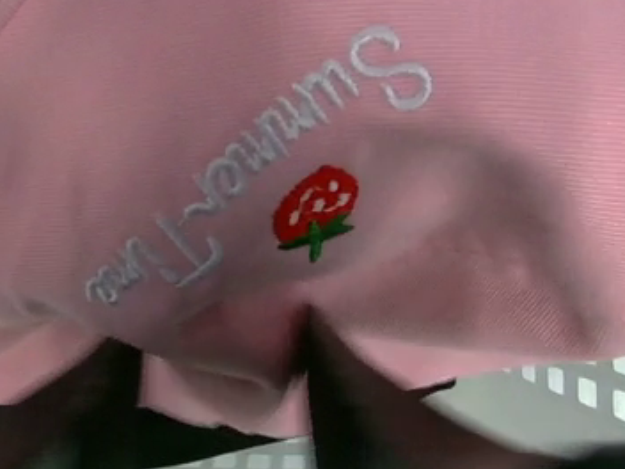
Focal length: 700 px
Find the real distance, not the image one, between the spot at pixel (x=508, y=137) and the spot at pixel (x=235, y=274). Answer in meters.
0.047
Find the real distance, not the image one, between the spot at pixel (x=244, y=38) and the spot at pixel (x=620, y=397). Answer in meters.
0.195
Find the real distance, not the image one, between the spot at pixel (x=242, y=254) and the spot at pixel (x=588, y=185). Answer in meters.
0.053
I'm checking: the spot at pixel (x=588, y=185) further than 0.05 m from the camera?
yes
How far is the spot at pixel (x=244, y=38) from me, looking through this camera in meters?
0.093
